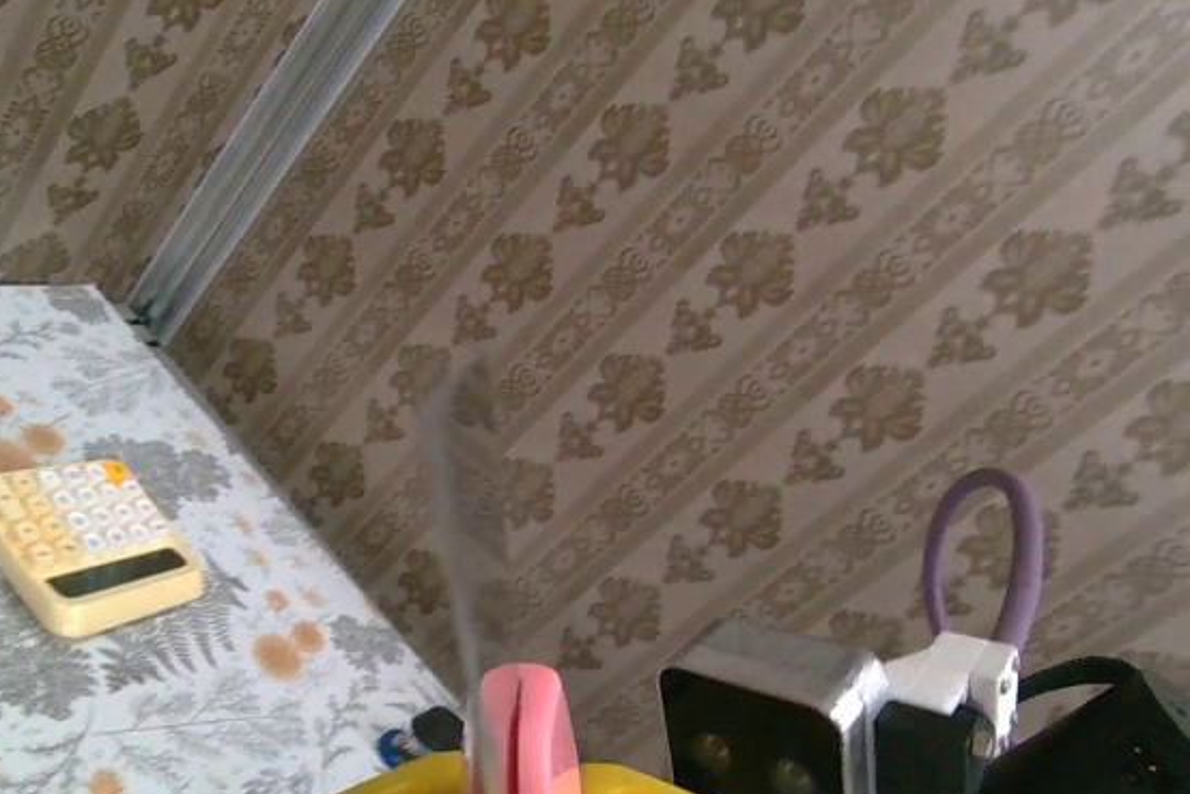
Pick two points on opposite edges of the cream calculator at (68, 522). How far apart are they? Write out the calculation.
Physical span ≈ 12.5 cm
Opposite edges: (30, 470), (137, 616)
Apparent span = sqrt((137 - 30)^2 + (616 - 470)^2) = 181 px
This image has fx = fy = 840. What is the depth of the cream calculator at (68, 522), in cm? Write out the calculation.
Distance = focal length * physical span / apparent span = 840 * 12.5 / 181 = 58.0 cm
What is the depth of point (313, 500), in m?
0.85
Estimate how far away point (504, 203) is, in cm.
71.5
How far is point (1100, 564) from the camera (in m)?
0.60
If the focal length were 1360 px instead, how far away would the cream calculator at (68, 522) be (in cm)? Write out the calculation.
Distance = focal length * physical span / apparent span = 1360 * 12.5 / 181 = 93.9 cm
